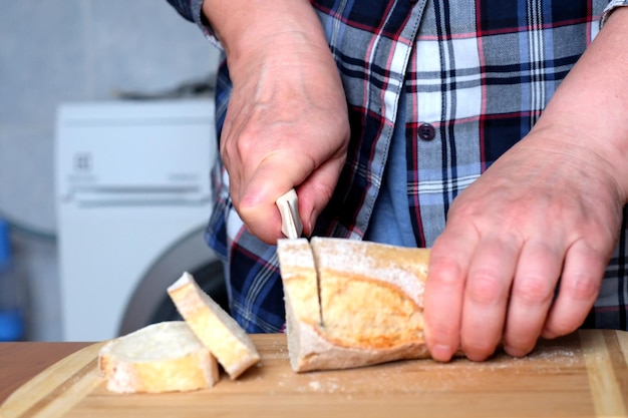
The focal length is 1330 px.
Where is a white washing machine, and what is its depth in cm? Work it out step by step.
Location: (131, 212)
Edges: (113, 336), (147, 103)
Span in pixels = sqrt((147 - 113)^2 + (336 - 103)^2) = 235 px
Physical span: about 41.7 cm
Distance = focal length * physical span / span in pixels = 1330 * 41.7 / 235 = 236.0 cm
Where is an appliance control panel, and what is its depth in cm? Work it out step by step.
Location: (135, 151)
Edges: (55, 155), (216, 147)
Span in pixels = sqrt((216 - 55)^2 + (155 - 147)^2) = 161 px
Physical span: about 28.4 cm
Distance = focal length * physical span / span in pixels = 1330 * 28.4 / 161 = 234.6 cm
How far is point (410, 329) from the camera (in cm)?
123.8
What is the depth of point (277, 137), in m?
1.32
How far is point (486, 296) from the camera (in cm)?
117.2
